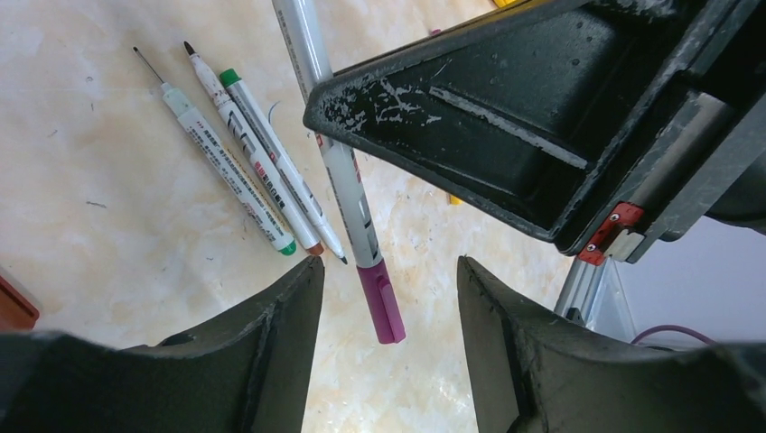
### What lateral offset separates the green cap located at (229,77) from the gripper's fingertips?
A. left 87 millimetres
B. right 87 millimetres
A.

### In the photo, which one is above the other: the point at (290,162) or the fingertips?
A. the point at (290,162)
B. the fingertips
A.

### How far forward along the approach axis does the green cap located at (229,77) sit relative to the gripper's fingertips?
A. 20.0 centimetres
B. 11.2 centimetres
B.

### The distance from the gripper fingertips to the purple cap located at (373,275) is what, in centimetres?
0.8 centimetres

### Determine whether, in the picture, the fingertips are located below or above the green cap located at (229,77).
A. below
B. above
A.

